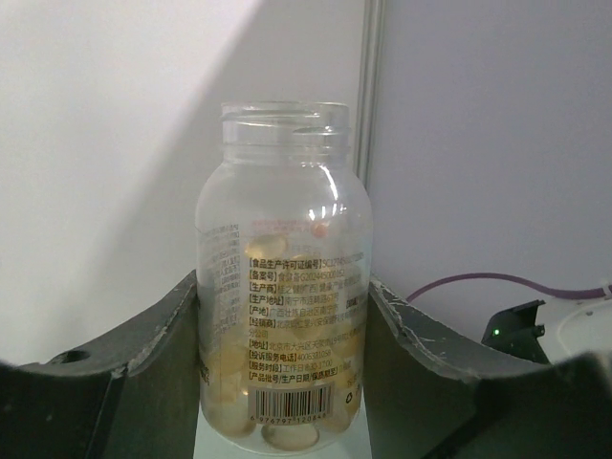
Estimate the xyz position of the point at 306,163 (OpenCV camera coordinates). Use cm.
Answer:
(0.0, -1.7, 10.5)

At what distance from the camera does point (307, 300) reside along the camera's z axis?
10.3 cm

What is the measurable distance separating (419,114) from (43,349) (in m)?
0.761

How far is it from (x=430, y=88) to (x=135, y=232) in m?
0.592

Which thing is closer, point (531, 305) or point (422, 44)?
point (531, 305)

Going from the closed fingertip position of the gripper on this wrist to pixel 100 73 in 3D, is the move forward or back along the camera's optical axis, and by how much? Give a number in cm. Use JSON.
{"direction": "forward", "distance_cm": 37.2}

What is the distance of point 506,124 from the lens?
2.322ft

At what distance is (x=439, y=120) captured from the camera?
792 mm

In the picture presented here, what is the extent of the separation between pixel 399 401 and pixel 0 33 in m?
0.560

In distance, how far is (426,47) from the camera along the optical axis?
2.542 feet

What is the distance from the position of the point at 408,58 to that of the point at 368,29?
0.351 ft

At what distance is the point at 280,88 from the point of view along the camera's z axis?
72.8cm

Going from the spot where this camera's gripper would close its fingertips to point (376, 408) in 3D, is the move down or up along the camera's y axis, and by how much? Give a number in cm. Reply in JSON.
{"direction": "down", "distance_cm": 3.3}

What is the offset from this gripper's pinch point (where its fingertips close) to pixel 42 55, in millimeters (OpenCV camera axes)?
(-305, -224, 322)

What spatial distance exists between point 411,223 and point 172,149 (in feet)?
1.720

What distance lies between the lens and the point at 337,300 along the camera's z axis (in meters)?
0.107

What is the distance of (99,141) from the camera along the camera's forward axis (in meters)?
0.544

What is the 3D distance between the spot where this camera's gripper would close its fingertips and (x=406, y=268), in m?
0.825

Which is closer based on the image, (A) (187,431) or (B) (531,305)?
(A) (187,431)

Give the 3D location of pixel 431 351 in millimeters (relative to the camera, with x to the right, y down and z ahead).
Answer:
(24, 24, 80)

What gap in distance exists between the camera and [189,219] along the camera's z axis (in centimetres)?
67.7

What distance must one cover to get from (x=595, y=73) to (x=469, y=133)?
20.1 centimetres

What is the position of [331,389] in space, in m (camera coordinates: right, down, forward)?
(0.007, 0.042, 0.109)

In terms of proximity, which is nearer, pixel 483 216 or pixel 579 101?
pixel 579 101

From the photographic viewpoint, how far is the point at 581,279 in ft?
2.243

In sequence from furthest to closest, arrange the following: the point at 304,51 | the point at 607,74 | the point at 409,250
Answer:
1. the point at 409,250
2. the point at 304,51
3. the point at 607,74

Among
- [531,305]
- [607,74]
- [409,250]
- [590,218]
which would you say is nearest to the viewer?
[531,305]
